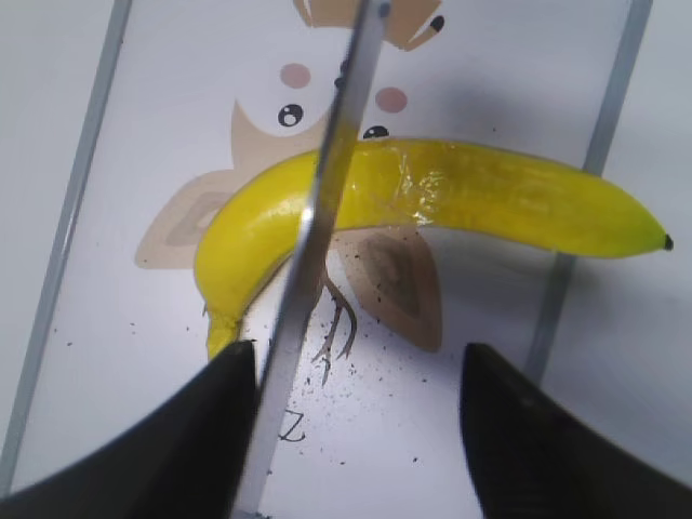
- forward gap from the fingertips along the gripper's axis to the banana (m): 0.083
- forward reach from the gripper tips to the blade at (320,210) (m): 0.089
- the banana sideways distance from gripper (m): right by 0.067
- the blade at (320,210) side relative to gripper (left/right): left
- the banana vert. offset from the gripper's centerline, wrist cam (m): up by 0.019
